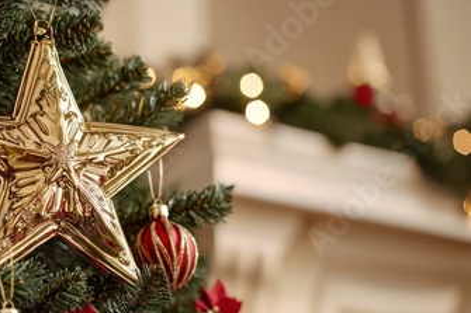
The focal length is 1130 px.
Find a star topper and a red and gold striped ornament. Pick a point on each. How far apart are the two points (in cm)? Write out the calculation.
Star topper: at (51, 169), depth ≈ 91.1 cm
Red and gold striped ornament: at (168, 247), depth ≈ 93.9 cm
Gap across the image ≈ 11.4 cm
Depth gap = 93.9 − 91.1 = 2.8 cm
Total distance = √(gap across the image² + depth gap²) = √(11.4² + 2.8²) = 11.7 cm
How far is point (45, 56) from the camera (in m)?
0.925
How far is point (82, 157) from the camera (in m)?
0.925
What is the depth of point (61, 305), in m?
0.863
